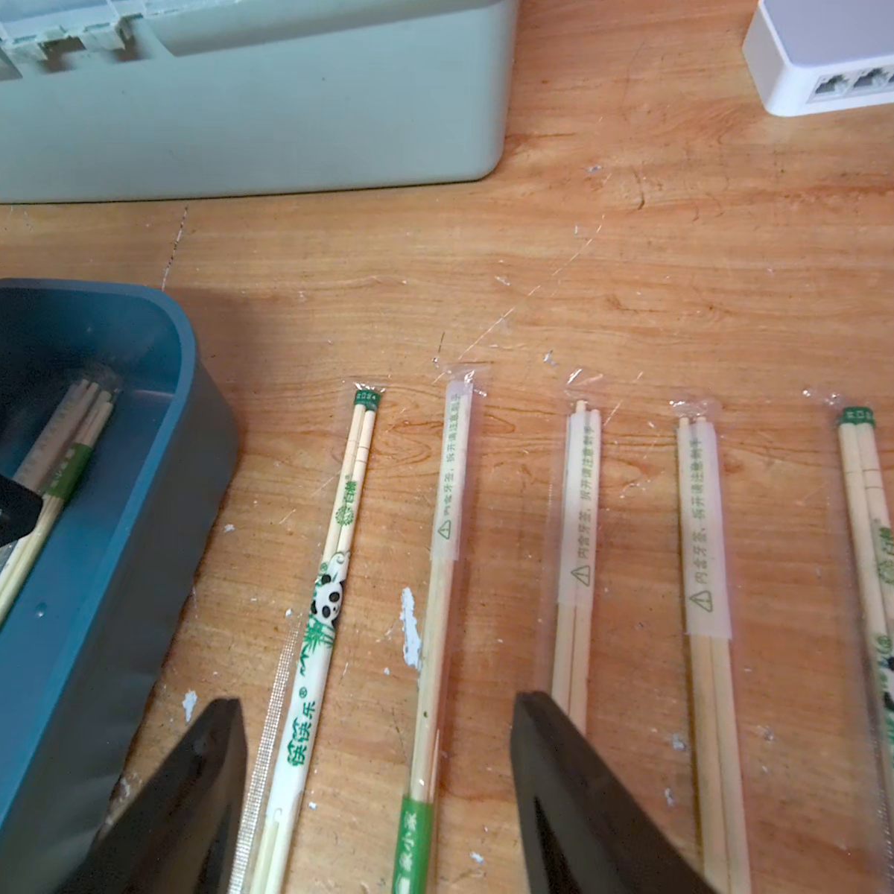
Measured left/right from the fingertips, the white network switch sits 220 millimetres right.
The estimated depth of the white network switch from the camera is 244 millimetres.
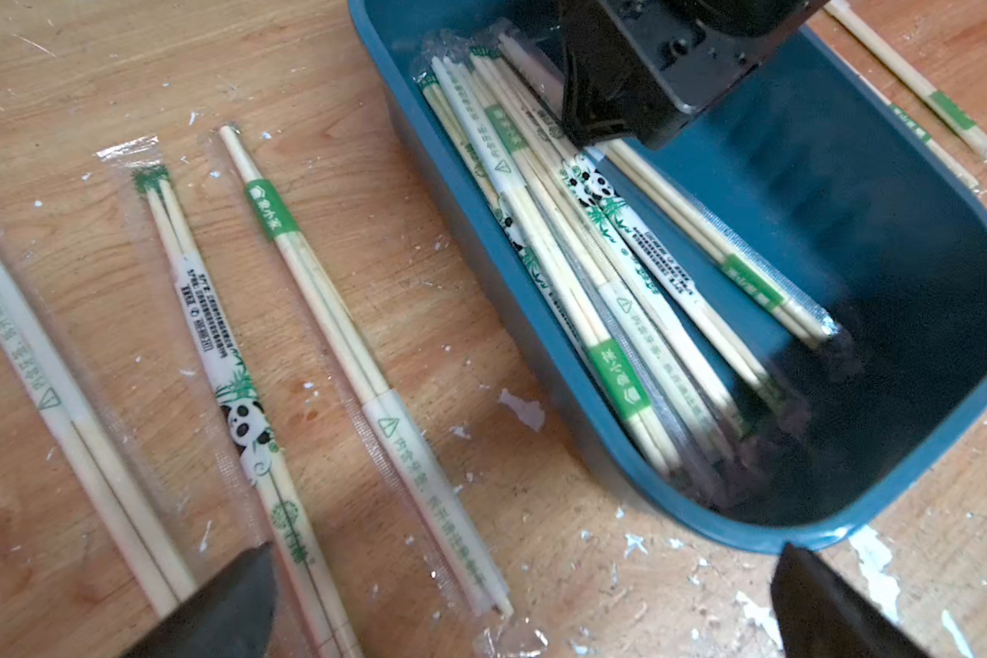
Measured left/right from the fingertips, the shallow dark blue plastic tray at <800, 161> sits 124 millimetres right.
The estimated depth of the shallow dark blue plastic tray from the camera is 227 millimetres.
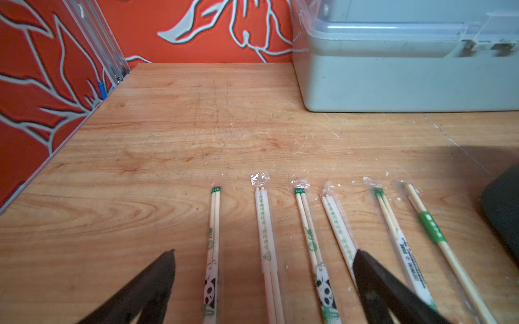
Measured left/right from the fingertips, the storage box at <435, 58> sits 208 millimetres right.
The estimated depth of the storage box from the camera is 217 millimetres.
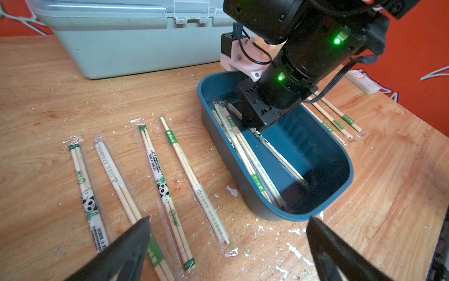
Measured left/right from the fingertips, the storage box at <119, 37> sits 177 millimetres left.
The estimated depth of the shallow dark blue plastic tray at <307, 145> from the camera is 277 millimetres.
